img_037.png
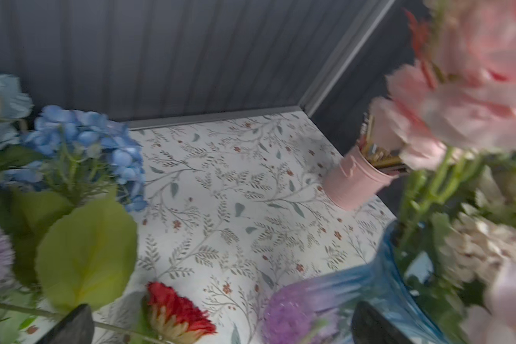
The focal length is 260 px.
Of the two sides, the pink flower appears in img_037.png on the right.
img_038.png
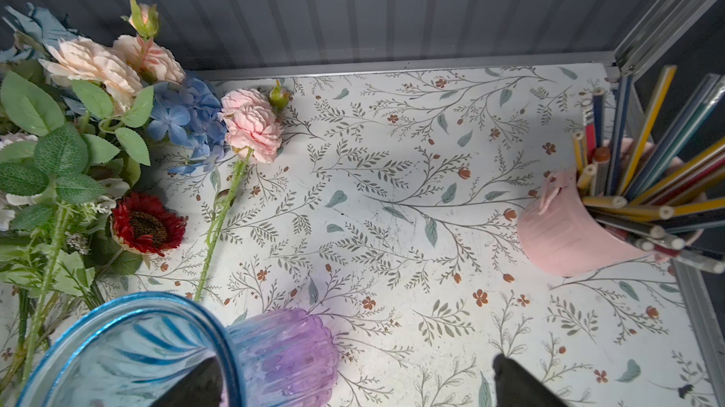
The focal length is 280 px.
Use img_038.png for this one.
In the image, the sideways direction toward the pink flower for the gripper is left.
